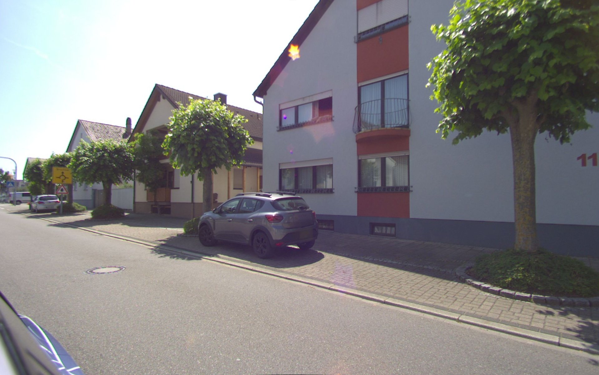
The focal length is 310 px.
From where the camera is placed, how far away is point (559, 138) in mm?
5493

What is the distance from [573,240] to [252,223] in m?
7.62

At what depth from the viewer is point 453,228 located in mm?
9246

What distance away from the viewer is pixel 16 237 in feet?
39.7

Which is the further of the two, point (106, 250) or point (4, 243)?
point (4, 243)

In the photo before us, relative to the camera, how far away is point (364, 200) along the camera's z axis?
1119cm

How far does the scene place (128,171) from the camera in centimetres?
1973

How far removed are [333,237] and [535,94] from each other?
780 centimetres

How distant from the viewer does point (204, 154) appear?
36.1ft

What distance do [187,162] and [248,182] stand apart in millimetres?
9397

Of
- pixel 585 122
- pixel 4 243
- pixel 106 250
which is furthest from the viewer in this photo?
pixel 4 243

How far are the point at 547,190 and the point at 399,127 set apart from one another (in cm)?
445

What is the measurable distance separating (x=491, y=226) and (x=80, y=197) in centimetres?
3902

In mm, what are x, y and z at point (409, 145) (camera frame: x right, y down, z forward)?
(3736, -1316, 10186)

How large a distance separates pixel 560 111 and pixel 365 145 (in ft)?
21.7

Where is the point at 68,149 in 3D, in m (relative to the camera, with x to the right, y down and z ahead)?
(-27.20, -4.28, 37.41)

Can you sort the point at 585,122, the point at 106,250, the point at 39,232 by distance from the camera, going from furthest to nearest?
the point at 39,232 → the point at 106,250 → the point at 585,122

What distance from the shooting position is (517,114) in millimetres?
5321

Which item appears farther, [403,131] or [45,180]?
[45,180]

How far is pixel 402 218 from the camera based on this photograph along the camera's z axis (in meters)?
10.3

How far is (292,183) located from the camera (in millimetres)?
14051

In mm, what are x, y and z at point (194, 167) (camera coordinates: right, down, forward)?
(-3625, -683, 11221)

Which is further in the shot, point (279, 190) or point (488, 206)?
point (279, 190)
